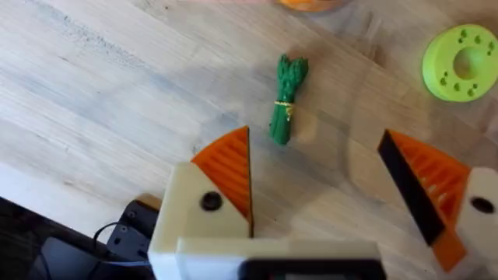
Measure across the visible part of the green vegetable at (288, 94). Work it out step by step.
Physical size ≈ 10.0 cm
Opposite edges: (280, 144), (294, 59)
Size in pixels = √((294 − 280)² + (144 − 59)²) = 86 px
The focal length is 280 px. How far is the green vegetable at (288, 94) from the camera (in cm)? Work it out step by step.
Distance from the camera = focal length × physical size ÷ size in pixels = 280 × 10.0 ÷ 86 = 32.6 cm
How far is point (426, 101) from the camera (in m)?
0.362
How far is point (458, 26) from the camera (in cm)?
33.6
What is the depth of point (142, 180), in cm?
34.6
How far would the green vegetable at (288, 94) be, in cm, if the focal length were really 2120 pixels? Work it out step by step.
Distance from the camera = focal length × physical size ÷ size in pixels = 2120 × 10.0 ÷ 86 = 246.5 cm
